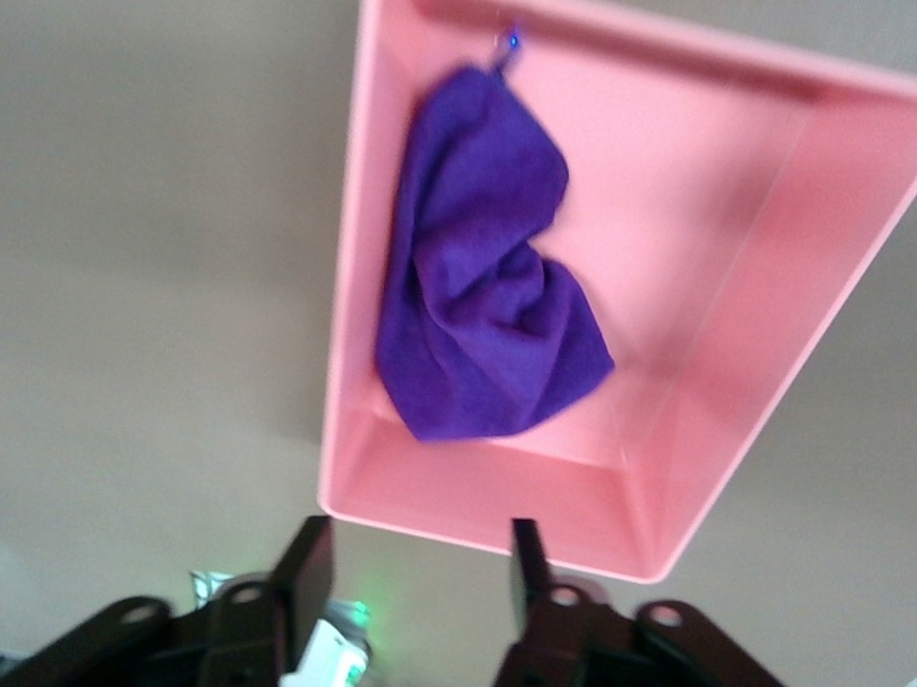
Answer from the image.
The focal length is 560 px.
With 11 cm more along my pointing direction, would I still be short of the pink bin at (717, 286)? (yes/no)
yes

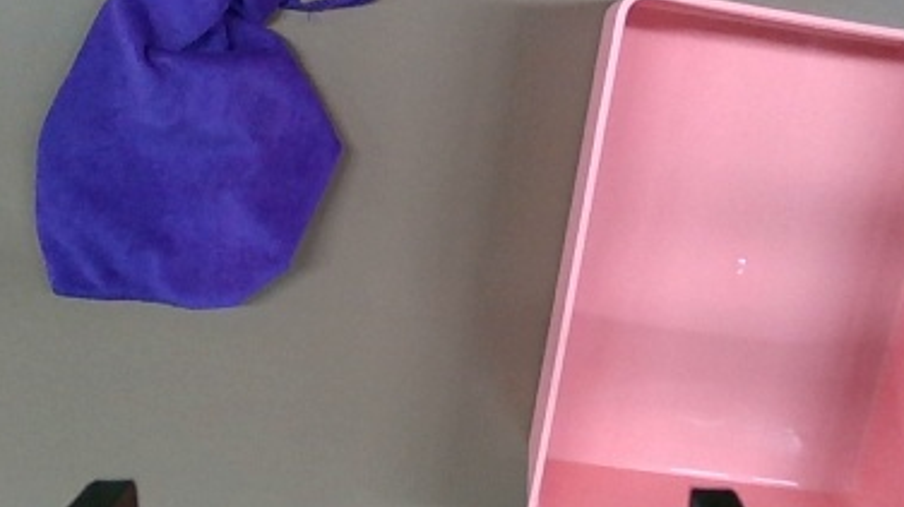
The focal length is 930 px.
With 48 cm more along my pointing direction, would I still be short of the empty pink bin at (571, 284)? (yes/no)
no

